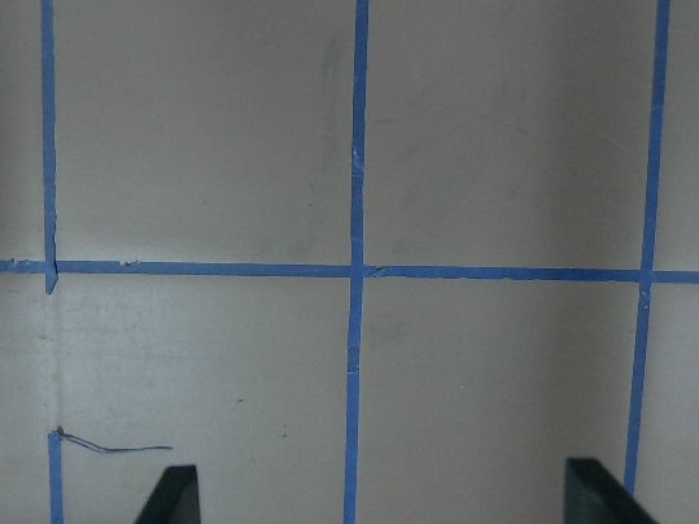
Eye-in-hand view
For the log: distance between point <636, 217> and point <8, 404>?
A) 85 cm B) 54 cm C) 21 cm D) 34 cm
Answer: B)
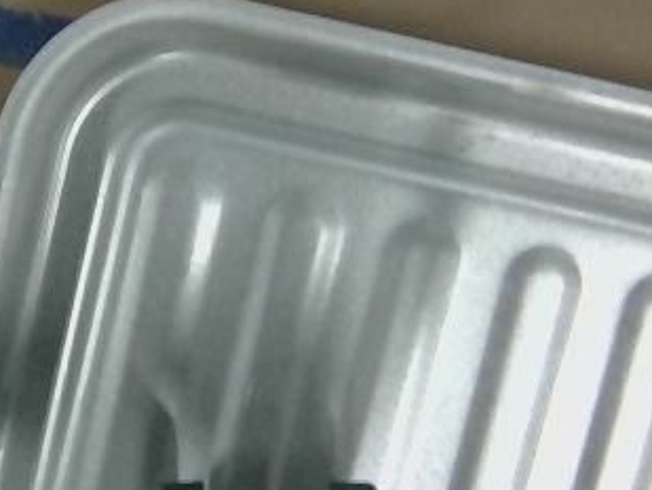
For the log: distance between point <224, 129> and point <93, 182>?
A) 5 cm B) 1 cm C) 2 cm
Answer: C)
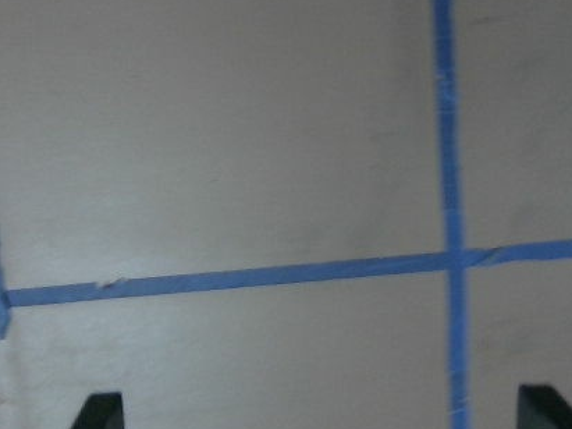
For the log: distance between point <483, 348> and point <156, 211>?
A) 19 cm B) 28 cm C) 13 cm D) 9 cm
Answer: A)
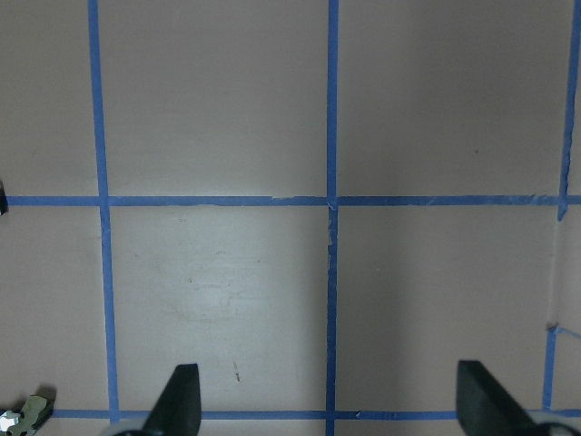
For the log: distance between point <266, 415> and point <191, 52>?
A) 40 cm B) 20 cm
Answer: A)
